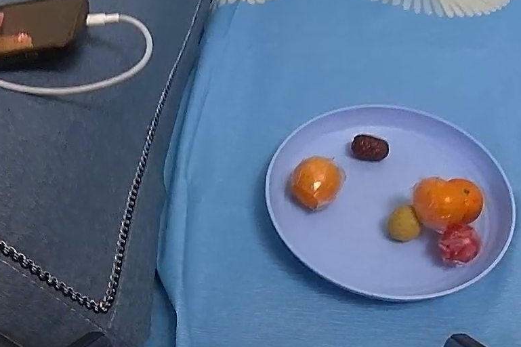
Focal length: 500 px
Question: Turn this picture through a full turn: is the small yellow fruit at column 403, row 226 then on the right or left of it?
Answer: Right.

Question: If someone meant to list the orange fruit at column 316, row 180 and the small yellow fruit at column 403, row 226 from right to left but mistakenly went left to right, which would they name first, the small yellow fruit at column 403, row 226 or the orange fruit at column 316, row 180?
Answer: The orange fruit.

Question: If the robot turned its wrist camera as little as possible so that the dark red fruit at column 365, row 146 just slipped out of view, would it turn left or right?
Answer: Left.

